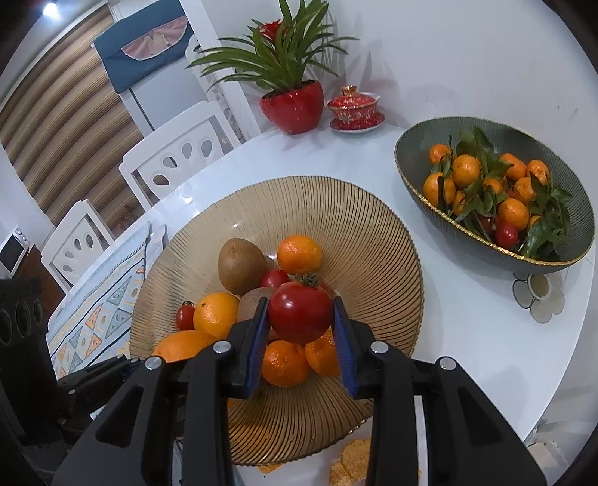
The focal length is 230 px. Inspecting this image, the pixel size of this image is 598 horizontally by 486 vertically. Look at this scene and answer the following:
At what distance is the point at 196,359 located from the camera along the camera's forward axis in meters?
0.070

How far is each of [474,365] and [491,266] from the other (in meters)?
0.109

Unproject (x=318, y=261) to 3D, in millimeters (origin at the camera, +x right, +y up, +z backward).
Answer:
(19, -14, -229)

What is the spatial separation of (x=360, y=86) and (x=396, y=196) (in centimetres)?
33.6

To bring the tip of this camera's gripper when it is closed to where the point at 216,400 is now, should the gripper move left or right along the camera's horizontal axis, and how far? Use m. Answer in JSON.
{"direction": "left", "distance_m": 0.026}

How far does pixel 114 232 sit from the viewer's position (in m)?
1.539

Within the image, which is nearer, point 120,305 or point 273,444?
point 273,444

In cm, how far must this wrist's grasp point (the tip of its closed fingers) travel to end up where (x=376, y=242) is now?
10.1

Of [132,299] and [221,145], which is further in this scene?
[221,145]

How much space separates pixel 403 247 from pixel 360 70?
0.461m

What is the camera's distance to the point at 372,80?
392mm

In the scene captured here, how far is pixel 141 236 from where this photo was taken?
17.57 inches

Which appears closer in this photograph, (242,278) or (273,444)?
(273,444)

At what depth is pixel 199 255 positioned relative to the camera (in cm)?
26.7

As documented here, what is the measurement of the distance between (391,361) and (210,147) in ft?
2.468

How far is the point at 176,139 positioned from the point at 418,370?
2.499 feet

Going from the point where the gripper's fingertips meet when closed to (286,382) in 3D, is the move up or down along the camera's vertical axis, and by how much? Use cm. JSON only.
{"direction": "down", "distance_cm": 6.6}

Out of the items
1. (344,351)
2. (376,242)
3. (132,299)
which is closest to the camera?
(344,351)

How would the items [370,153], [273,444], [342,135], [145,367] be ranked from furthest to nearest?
[342,135] > [370,153] > [273,444] > [145,367]

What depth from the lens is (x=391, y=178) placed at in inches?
12.50

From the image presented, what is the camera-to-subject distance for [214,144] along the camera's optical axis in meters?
0.641

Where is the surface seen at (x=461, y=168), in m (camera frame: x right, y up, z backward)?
(0.174, 0.084, -0.192)

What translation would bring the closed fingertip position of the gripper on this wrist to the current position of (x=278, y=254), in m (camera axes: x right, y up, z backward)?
(-0.022, 0.029, -0.103)

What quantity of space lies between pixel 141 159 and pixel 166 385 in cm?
73.0

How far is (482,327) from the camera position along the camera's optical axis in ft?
0.502

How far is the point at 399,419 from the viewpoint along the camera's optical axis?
45 millimetres

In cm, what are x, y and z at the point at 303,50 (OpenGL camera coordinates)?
(0.9, 42.4, -36.6)
